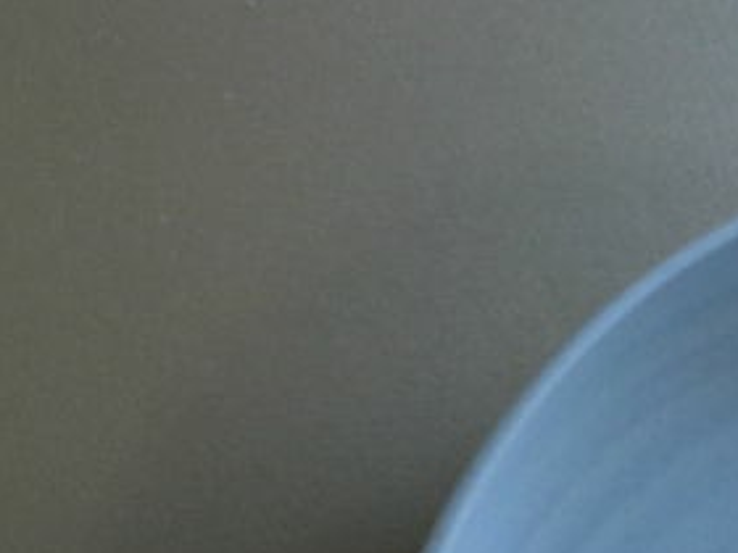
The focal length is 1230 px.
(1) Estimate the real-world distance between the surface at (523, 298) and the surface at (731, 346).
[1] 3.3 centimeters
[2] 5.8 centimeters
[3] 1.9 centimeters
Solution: 1
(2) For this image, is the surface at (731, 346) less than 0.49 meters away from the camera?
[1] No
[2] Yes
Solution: 2
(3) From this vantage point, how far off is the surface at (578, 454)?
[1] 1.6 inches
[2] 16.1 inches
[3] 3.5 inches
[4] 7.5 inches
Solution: 4
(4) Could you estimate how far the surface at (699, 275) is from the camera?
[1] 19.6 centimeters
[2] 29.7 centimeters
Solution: 1
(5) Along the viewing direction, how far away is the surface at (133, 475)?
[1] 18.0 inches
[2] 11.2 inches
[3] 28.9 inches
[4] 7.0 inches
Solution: 4
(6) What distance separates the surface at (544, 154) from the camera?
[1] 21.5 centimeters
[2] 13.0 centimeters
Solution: 1
